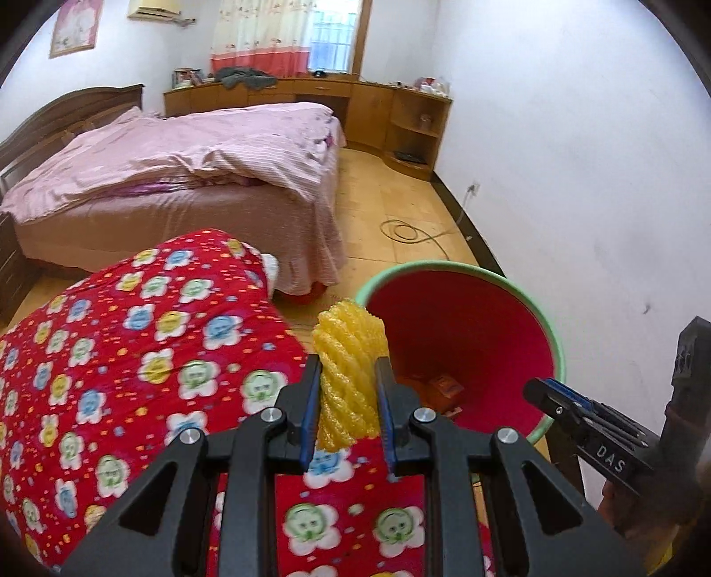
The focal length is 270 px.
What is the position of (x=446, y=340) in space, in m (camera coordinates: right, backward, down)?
(0.143, -0.395, 0.071)

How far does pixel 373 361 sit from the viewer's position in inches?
4.40

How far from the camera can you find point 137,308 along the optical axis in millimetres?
232

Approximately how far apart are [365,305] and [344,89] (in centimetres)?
296.0

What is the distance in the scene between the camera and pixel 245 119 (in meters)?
1.26

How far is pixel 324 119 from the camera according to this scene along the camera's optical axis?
1.45 m

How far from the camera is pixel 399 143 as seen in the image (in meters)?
2.35

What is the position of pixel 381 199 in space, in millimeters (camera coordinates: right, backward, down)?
(205, -1825, -662)

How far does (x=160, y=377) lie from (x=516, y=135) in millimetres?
1536

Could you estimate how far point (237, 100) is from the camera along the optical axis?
7.383 ft

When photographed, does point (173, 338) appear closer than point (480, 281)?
Yes

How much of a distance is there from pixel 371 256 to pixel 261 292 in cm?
106.1

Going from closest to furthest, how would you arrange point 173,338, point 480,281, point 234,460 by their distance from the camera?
1. point 234,460
2. point 173,338
3. point 480,281

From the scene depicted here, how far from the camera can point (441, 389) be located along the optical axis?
40.9 centimetres

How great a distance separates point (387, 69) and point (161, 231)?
121.55 inches

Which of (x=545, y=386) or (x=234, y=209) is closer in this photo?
(x=545, y=386)

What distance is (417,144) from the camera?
89.43 inches
